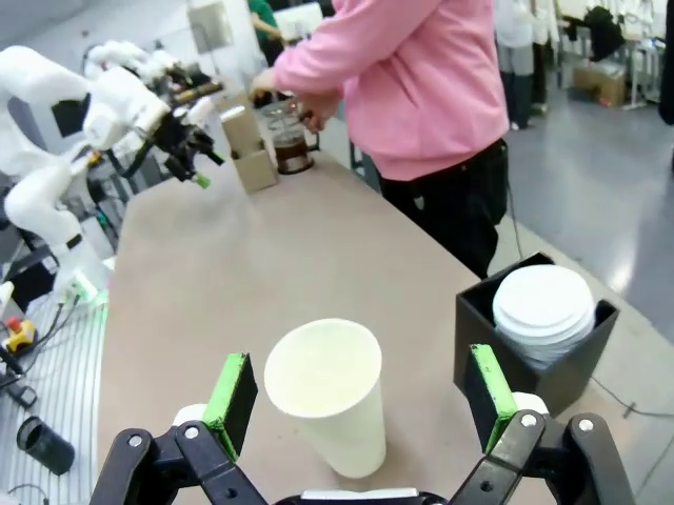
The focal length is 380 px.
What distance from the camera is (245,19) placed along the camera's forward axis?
529.0 centimetres

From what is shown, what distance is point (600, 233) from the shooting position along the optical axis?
5.824 ft

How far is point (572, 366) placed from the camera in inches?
10.72

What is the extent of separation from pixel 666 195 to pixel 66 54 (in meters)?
7.658

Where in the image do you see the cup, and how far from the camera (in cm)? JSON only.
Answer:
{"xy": [329, 395], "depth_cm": 32.5}

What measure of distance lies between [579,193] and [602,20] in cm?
254.2

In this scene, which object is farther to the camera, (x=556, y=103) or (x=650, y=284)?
(x=556, y=103)

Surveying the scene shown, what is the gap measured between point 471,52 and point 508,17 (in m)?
2.714

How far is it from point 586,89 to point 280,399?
4.879 m

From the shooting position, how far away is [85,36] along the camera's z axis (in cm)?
439.9

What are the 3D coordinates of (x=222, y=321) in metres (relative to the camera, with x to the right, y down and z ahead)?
(-0.179, 0.094, 0.573)

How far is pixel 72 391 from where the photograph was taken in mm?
696

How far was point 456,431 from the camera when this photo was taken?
0.363 meters

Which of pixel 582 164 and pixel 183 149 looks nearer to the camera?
pixel 183 149

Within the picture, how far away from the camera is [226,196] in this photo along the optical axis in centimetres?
93.0

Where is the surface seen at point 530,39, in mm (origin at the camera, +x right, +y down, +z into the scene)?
(1614, -1859, 2546)

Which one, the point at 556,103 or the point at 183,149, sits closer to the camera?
the point at 183,149

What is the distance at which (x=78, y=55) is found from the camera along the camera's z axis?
4510 mm
